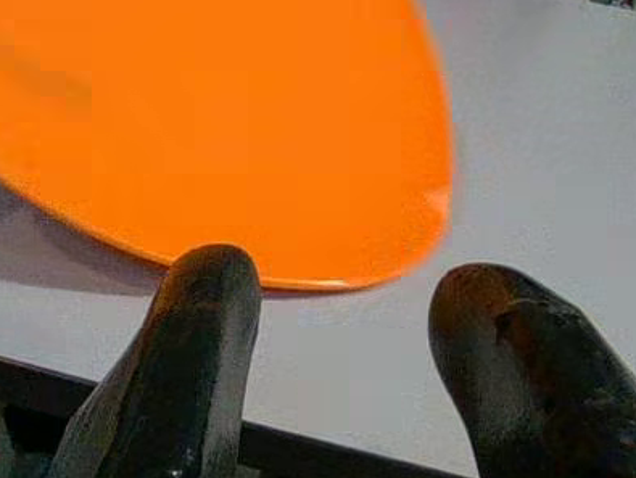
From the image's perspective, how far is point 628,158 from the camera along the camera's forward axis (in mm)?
340

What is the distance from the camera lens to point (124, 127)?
198 mm

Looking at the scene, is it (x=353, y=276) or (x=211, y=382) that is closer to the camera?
(x=211, y=382)

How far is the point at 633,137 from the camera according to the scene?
36.8 centimetres

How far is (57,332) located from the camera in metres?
0.169

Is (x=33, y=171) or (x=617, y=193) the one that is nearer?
(x=33, y=171)

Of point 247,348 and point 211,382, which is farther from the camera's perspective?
point 247,348

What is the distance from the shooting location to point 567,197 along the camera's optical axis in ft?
0.948

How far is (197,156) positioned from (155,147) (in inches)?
0.58

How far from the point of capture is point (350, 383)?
17.2 cm

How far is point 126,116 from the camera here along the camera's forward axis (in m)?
0.200

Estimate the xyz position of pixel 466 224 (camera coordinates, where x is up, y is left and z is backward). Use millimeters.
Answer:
(6, -57, -254)

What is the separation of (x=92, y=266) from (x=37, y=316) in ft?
0.078

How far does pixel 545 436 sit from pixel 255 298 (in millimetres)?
49

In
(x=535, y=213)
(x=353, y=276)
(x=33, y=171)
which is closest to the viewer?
(x=33, y=171)

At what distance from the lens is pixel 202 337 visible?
0.235 ft

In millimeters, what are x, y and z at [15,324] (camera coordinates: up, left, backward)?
(-23, 80, -170)

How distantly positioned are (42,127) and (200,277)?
0.377ft

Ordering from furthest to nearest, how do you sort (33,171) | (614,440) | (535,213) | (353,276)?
(535,213) > (353,276) > (33,171) > (614,440)

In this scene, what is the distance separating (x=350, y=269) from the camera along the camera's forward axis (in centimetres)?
21.2

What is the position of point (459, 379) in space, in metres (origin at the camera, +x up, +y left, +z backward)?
(-0.020, -0.020, -0.093)

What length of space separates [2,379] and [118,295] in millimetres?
37
